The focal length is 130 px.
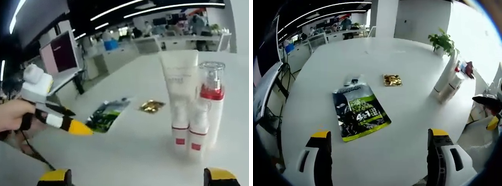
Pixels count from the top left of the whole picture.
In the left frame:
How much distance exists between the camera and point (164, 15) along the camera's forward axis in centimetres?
395.0

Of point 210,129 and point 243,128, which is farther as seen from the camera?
point 243,128

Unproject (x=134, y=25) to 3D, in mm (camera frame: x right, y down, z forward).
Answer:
(296, -2514, 4323)

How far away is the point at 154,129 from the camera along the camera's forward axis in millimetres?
304

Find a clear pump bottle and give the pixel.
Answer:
(210,97)

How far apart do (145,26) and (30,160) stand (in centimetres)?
489.5

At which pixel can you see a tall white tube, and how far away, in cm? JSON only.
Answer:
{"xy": [179, 86], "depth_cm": 18.8}

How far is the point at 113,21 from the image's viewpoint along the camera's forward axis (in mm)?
4294

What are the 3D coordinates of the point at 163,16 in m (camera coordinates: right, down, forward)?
(1.279, -2.819, 3.972)

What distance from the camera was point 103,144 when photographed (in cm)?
31.0

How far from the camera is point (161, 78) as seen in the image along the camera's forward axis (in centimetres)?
59.1

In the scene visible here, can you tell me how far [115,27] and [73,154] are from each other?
15.886 feet

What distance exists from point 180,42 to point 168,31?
2122 mm

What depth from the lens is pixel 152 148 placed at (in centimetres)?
25.3

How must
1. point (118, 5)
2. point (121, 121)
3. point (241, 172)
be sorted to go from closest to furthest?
point (241, 172), point (121, 121), point (118, 5)

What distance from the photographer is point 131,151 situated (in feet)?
0.870

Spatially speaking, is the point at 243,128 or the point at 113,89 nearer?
the point at 243,128

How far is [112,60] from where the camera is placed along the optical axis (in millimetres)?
2923

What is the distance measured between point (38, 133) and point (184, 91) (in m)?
0.607
